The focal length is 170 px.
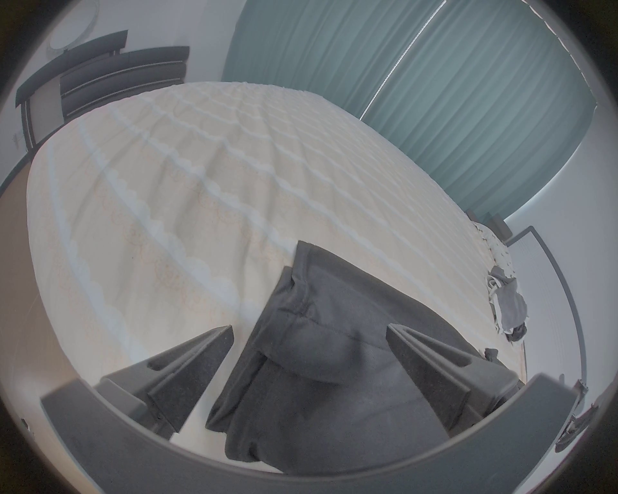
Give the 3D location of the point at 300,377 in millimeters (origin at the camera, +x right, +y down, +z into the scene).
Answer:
(-6, 97, 106)

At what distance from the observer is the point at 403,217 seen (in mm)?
328

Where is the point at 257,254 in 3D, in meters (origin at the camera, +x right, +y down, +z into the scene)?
(-0.047, 0.007, 0.151)

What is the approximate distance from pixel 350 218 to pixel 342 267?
0.098 meters

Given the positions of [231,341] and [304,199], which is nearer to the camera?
[231,341]

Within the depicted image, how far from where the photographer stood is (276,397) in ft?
0.301

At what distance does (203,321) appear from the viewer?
103 mm

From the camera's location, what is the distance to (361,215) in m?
0.256

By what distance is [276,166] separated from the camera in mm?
231

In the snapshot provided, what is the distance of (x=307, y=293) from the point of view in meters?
0.143

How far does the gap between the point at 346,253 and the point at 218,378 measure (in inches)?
6.96

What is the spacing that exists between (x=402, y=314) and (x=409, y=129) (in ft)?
5.047

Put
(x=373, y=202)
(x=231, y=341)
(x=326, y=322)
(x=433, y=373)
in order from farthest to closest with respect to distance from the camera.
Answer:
(x=373, y=202) > (x=326, y=322) > (x=231, y=341) > (x=433, y=373)

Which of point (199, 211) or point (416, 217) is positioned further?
point (416, 217)

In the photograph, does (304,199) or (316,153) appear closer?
(304,199)

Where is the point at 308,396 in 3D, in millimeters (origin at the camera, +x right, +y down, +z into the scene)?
(0, 113, 100)

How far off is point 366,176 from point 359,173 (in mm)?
22

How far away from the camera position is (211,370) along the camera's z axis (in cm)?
6.4

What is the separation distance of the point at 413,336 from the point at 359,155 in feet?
1.556

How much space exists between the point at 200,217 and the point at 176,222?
0.024 m

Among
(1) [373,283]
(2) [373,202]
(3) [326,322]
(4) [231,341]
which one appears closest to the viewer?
(4) [231,341]

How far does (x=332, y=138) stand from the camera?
40.6cm

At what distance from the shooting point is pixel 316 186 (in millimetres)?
246
